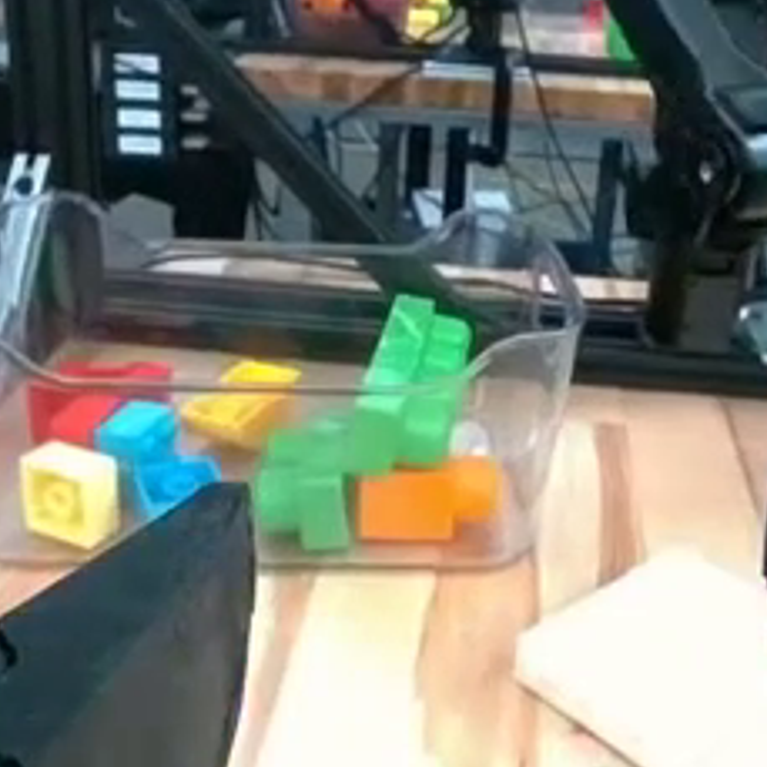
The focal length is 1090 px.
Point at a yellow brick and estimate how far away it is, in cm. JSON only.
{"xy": [68, 477], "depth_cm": 40.7}
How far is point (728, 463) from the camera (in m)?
0.530
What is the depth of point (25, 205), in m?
0.529
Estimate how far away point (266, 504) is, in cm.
42.2
